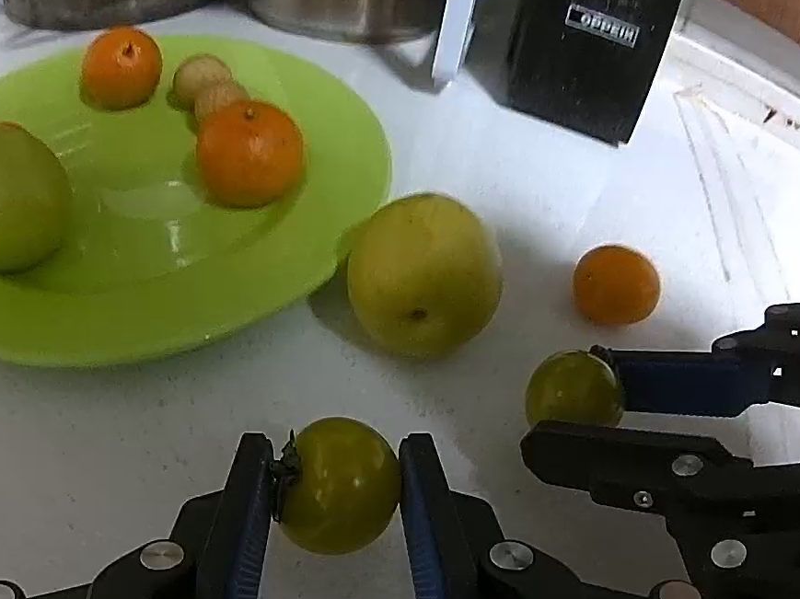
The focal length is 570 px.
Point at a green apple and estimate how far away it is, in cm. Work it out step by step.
Position in the image: (425, 260)
Edge pixels: (388, 204), (459, 346)
Size in pixels = √((459 - 388)² + (346 - 204)²) = 159 px
Physical size ≈ 4.8 cm
Distance = focal length · physical size / size in pixels = 570 · 4.8 / 159 = 17.2 cm
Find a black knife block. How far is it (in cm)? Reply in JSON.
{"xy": [584, 52], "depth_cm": 27.6}
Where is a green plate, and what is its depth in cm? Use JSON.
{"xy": [155, 273], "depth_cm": 19.2}
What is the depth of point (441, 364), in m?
0.188
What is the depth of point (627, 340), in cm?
20.5
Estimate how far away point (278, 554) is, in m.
0.140
